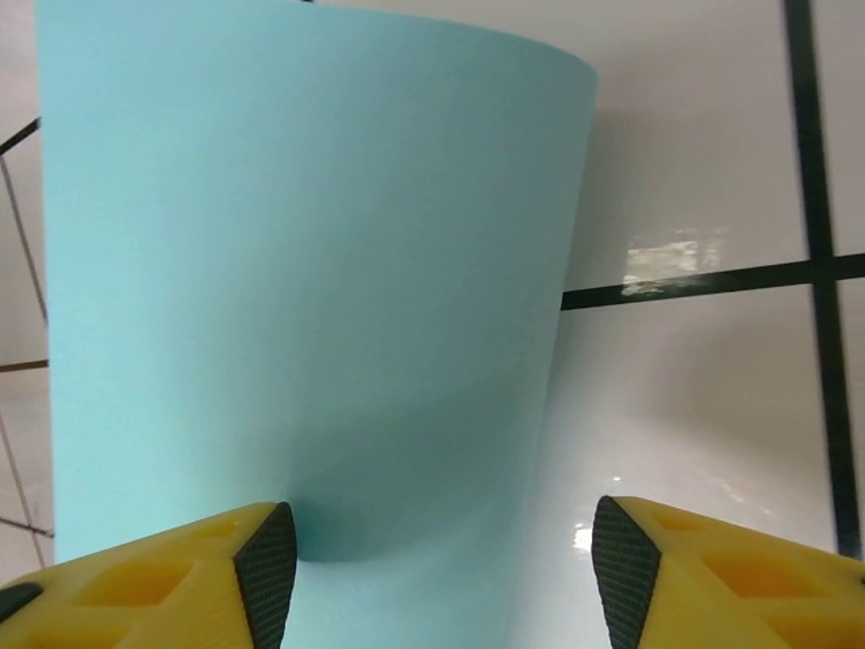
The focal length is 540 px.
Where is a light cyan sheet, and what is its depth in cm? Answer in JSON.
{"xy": [311, 206], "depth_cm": 8.0}
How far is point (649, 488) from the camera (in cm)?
11.4
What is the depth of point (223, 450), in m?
0.094
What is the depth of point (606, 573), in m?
0.087
